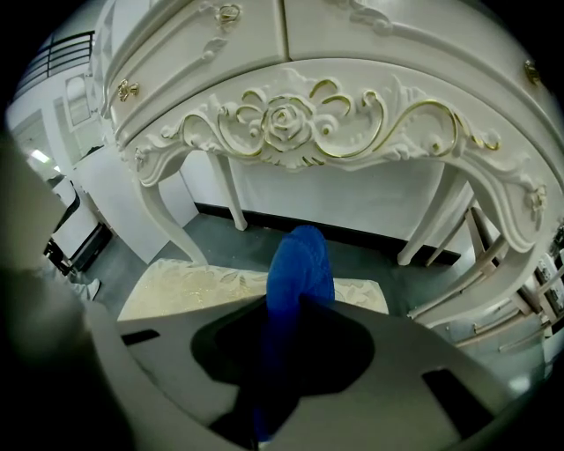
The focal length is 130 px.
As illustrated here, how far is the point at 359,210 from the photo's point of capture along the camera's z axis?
55.3cm

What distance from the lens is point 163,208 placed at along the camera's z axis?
33.5 centimetres

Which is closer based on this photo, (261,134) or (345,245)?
(261,134)

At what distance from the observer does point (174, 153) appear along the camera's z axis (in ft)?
0.443

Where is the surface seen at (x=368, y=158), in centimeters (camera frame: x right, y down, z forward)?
(6.2, -5.2, 8.2)

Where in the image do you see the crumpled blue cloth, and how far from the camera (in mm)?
[300, 263], 98 mm

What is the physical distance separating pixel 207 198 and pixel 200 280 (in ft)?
3.048

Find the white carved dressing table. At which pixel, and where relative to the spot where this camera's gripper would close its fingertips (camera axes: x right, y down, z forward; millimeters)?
(290, 122), offset (11, -129, -27)

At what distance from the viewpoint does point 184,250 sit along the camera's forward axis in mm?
449

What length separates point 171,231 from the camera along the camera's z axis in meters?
0.374

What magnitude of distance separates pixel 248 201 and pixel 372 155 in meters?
0.741

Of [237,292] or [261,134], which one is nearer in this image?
[261,134]

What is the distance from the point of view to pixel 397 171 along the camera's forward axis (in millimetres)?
381

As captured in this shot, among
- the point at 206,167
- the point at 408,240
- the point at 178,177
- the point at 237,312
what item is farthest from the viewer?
the point at 178,177

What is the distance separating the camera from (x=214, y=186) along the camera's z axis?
77.6cm

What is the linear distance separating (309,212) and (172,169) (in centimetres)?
57.7

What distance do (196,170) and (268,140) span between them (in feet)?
2.983

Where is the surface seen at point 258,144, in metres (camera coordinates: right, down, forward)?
(-0.022, -0.073, 0.102)

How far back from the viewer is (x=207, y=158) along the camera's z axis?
0.646 m
